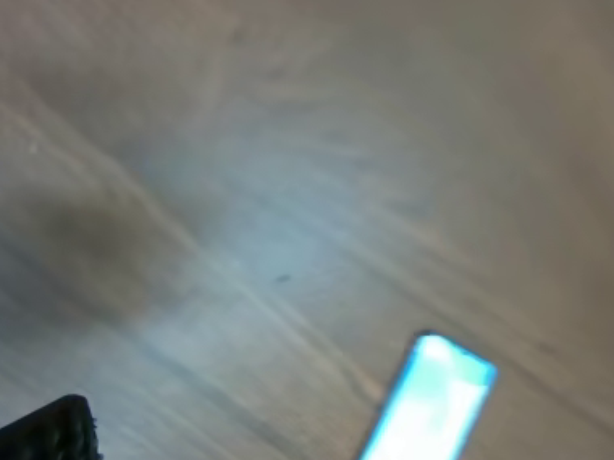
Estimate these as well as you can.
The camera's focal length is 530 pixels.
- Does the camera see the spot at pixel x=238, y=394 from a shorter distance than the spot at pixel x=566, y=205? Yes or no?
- Yes.
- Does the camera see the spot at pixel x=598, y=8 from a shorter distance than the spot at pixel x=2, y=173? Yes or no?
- No.
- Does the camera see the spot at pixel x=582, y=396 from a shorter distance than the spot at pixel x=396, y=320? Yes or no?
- No.
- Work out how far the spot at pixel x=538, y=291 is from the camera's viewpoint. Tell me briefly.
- 0.452 m from the camera.
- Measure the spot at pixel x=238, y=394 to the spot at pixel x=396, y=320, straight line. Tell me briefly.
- Somewhere around 0.131 m.
